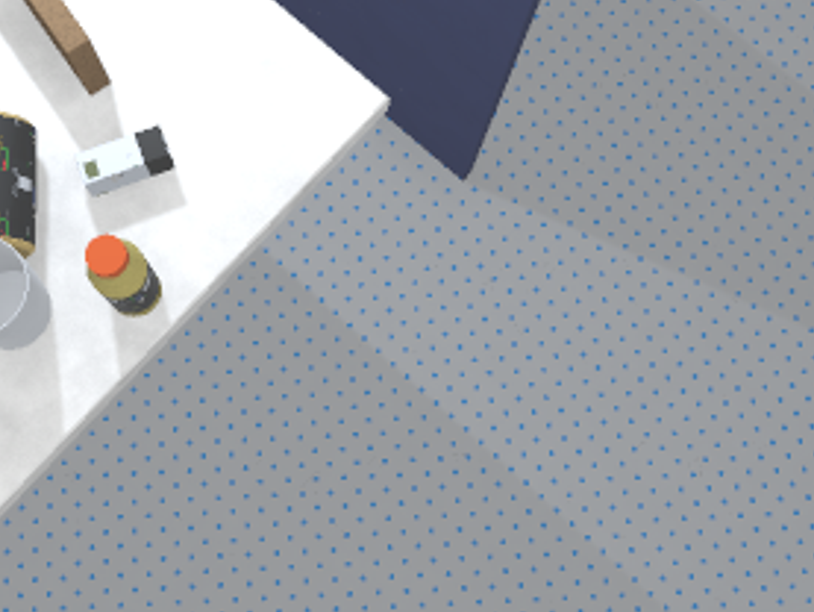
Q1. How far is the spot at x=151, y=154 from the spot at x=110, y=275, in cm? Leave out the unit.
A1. 15

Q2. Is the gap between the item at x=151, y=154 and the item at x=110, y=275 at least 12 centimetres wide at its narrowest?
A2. nope

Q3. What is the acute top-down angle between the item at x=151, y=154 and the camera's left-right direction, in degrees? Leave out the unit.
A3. 21

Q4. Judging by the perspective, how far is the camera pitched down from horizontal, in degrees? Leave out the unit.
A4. 78

